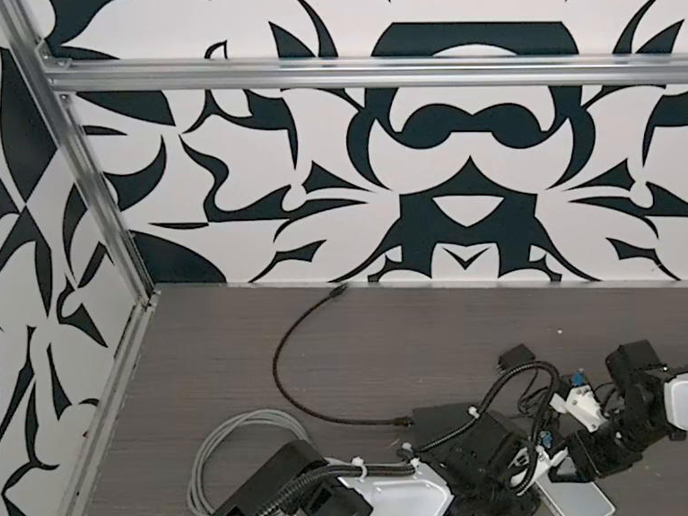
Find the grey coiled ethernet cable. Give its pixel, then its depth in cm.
(213, 438), 101.6 cm
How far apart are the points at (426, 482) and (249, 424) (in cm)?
44.8
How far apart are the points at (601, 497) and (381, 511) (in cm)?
44.5
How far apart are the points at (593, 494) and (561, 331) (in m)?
0.33
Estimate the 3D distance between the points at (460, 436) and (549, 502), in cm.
23.2
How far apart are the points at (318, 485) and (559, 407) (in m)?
0.47
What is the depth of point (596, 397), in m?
0.92
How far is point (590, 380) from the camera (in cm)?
91.8
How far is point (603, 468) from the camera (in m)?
0.88
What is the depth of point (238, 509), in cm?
55.0
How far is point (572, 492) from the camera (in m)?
0.95
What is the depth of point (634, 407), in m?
0.80
